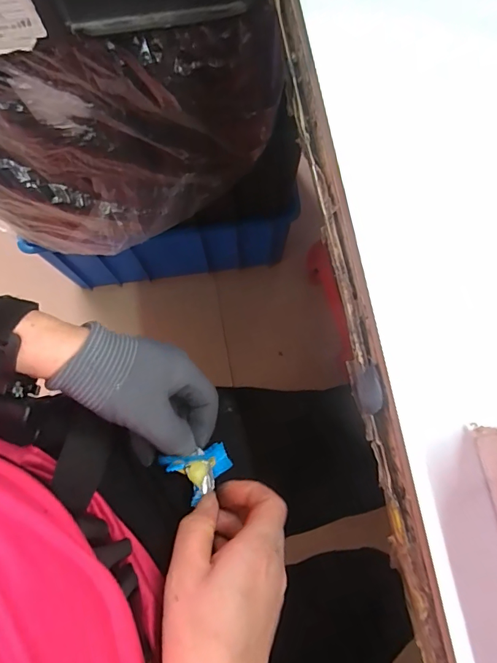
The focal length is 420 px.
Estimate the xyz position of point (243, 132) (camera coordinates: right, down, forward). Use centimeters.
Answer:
(-0.6, -21.4, 45.7)

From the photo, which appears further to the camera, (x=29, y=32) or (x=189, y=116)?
(x=189, y=116)

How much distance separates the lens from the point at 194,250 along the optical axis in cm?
82.6

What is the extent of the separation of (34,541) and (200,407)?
0.446 feet

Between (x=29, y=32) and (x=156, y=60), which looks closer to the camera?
(x=29, y=32)

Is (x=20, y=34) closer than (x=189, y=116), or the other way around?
(x=20, y=34)

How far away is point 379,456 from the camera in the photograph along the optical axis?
0.195m

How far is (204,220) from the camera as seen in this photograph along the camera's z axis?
727 millimetres

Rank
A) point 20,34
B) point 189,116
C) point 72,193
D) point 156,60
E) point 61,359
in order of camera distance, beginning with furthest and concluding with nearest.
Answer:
1. point 72,193
2. point 189,116
3. point 156,60
4. point 20,34
5. point 61,359

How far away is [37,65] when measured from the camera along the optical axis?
0.337m

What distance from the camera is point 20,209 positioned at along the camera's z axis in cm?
50.8

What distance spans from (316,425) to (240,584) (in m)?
0.199

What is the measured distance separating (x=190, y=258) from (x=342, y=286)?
27.15 inches

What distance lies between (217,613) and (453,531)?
13.5 cm

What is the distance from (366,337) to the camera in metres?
0.203

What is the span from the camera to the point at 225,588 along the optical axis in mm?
234

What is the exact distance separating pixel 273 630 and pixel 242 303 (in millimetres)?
758

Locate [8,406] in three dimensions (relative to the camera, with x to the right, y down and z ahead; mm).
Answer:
(-155, 48, 273)

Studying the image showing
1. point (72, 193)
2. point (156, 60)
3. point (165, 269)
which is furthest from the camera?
point (165, 269)

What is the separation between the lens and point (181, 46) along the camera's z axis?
1.097 feet

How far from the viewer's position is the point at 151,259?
87.0cm

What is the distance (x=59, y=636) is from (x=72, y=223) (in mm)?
467

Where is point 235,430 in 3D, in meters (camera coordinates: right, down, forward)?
(-0.011, 0.086, 0.368)
